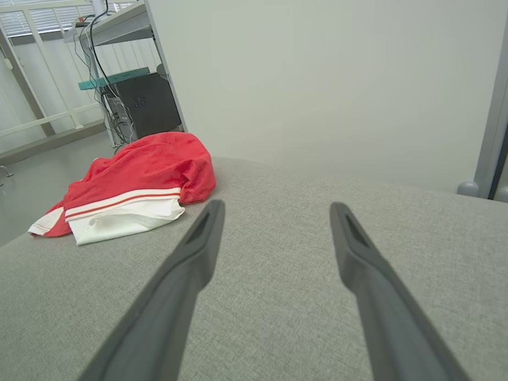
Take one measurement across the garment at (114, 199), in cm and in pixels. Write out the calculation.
Actual size ≈ 27.9 cm
Opposite edges: (38, 235), (209, 155)
Apparent size = √((209 − 38)² + (235 − 155)²) = 189 px
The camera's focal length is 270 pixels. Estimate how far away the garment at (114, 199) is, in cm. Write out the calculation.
Distance from the camera = focal length × actual size ÷ apparent size = 270 × 27.9 ÷ 189 = 39.9 cm
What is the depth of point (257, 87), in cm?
77.6
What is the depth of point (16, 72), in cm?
216.4
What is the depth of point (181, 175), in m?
0.38
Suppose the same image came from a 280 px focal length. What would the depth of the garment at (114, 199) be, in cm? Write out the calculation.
Distance from the camera = focal length × actual size ÷ apparent size = 280 × 27.9 ÷ 189 = 41.3 cm
